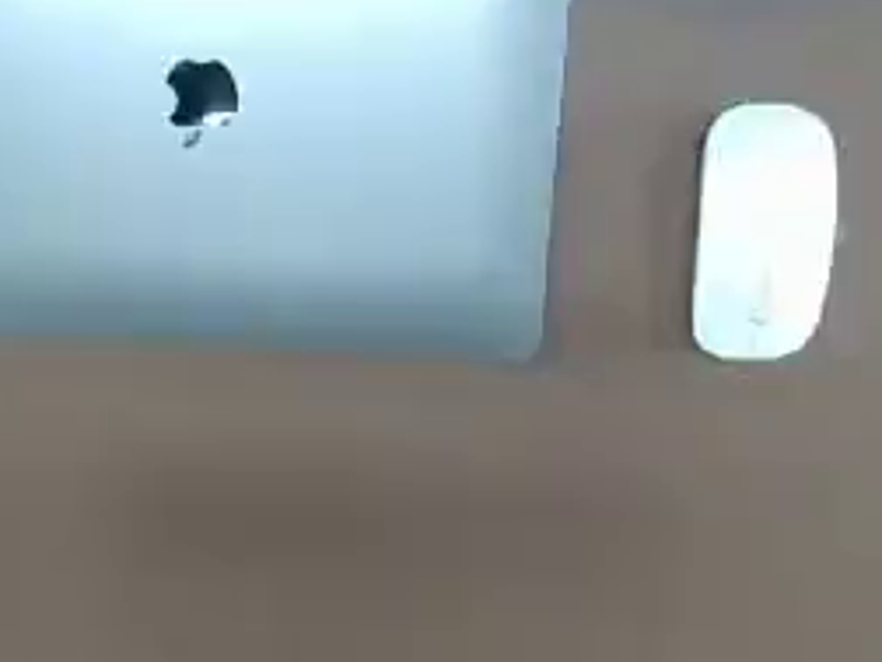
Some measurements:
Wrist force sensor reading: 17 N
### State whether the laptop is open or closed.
closed

### How wide is the white mouse at (764, 236), for grasping purposes?
2.5in

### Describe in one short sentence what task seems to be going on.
The camera seems to be viewing a desk from above, perhaps to pick up or move something on it, but no action is visible.

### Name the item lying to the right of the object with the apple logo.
a white computer mouse

### How long is the white mouse at (764, 236) please?
4.4in

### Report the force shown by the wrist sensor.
The wrist force sensor reads 17 N.

